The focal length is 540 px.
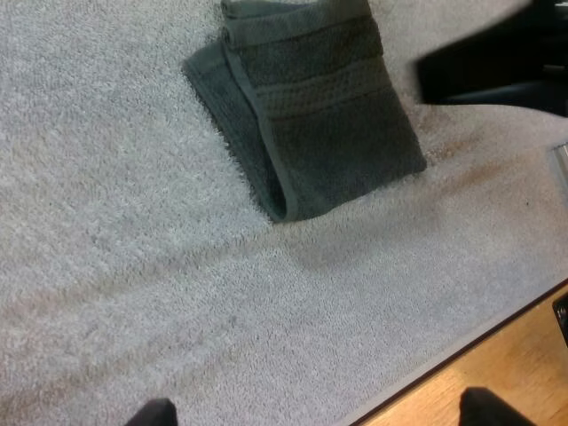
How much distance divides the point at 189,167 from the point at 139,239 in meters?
0.057

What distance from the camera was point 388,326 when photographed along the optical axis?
0.412 m

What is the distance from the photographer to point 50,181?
297 mm

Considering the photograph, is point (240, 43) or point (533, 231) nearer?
point (240, 43)

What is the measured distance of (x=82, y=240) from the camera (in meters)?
0.301

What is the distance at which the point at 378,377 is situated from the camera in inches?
15.70

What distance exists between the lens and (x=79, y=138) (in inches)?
12.25

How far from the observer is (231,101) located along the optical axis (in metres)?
0.365

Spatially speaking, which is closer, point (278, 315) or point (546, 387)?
point (278, 315)

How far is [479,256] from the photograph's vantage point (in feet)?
1.595

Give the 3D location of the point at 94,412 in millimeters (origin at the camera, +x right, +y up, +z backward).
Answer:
(-106, -100, -288)

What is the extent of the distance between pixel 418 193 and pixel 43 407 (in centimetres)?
31.5

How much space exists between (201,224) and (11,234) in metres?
0.106

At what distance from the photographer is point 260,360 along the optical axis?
34.7cm

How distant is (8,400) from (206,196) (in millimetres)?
156

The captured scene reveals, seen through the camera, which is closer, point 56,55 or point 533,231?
point 56,55

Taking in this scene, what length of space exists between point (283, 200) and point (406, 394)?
176 mm

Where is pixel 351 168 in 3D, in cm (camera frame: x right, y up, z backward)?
(4.3, 4.1, -40.9)

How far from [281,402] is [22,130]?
22.4 centimetres

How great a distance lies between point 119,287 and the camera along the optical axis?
30.8cm

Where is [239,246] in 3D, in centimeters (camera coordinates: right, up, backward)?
(-3.7, -1.5, -35.3)
